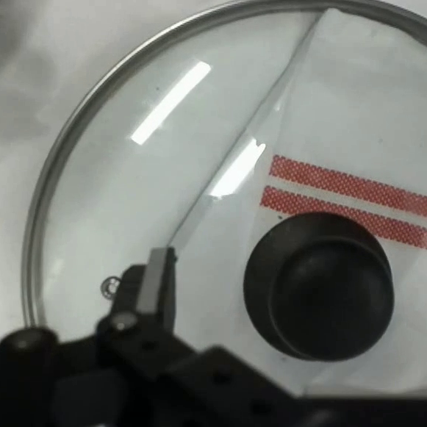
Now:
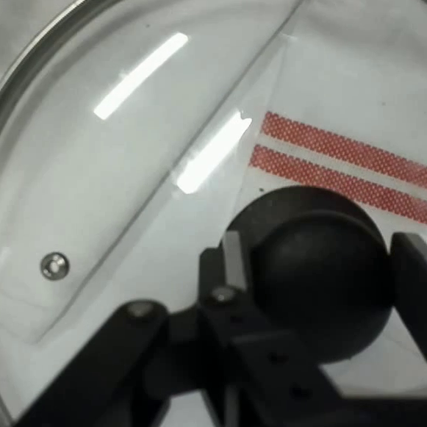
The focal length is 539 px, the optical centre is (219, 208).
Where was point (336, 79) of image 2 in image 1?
[335, 122]
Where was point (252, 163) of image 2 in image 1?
[263, 203]
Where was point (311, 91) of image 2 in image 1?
[312, 135]
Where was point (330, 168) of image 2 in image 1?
[334, 204]
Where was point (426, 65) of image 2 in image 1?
[418, 102]
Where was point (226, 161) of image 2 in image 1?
[239, 205]
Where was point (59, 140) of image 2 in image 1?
[86, 198]
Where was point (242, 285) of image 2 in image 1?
on the gripper
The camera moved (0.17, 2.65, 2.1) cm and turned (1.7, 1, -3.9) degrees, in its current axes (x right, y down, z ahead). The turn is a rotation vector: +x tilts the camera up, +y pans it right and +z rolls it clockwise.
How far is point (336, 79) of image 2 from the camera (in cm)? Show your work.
Match in image 1: (335, 122)
Lens distortion: small
Corrected for the turn = (335, 122) rotated by (-1.7, -1, 3.9) degrees = (330, 146)
Shift in y = 146 - 79 = 67 px
Pixels from centre = 146 - 208 = -62 px
Depth = (focal length * move down - pixels from centre * move ahead) / shift = (539 * 2.65 - (-62) * 2.1) / 67 = (1428.35 - (-130.2)) / 67 = 1558.55 / 67 = 23.3 cm
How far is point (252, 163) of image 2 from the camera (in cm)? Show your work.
Match in image 1: (263, 203)
Lens distortion: small
Corrected for the turn = (263, 203) rotated by (-1.7, -1, 3.9) degrees = (253, 222)
Shift in y = 222 - 163 = 59 px
Pixels from centre = 222 - 208 = 14 px
Depth = (focal length * move down - pixels from centre * move ahead) / shift = (539 * 2.65 - 14 * 2.1) / 59 = (1428.35 - 29.4) / 59 = 1398.95 / 59 = 23.7 cm
